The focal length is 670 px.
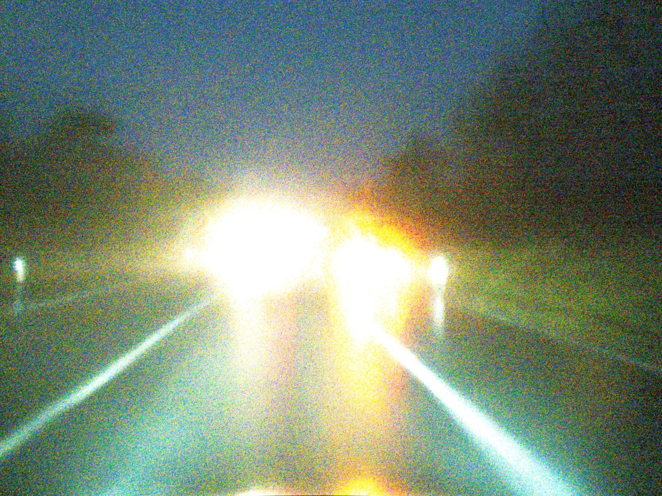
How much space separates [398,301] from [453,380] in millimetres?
17480

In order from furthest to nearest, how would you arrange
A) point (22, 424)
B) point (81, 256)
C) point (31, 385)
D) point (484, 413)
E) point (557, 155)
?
point (81, 256) > point (557, 155) > point (31, 385) > point (484, 413) > point (22, 424)

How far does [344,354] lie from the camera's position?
961 cm

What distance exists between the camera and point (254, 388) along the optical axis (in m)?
7.20

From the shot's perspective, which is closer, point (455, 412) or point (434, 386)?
point (455, 412)

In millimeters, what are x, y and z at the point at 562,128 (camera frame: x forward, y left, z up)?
(26225, -9018, 4422)

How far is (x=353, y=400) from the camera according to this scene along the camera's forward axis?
6770 mm

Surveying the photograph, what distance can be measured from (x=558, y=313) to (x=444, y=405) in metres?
10.4

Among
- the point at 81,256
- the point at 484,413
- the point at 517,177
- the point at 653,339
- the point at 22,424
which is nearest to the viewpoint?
the point at 22,424

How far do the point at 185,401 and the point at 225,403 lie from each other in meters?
0.40

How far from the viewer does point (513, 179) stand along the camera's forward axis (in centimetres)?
3145

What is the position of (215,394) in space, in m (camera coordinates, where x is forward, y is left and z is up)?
(6.99, 1.22, -1.46)

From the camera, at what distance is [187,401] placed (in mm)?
6718

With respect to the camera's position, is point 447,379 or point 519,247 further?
point 519,247

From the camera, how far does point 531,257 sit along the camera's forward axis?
97.8ft

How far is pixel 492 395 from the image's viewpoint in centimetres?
710

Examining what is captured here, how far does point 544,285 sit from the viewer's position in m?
22.5

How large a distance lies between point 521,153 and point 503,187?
2.61 metres

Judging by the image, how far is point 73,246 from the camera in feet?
147

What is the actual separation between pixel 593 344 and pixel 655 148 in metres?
10.6

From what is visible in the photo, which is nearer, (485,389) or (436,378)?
(485,389)

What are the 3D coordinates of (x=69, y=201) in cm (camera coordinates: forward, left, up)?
(4809, 1905, 326)

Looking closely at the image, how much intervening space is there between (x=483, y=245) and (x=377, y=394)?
31.3 meters
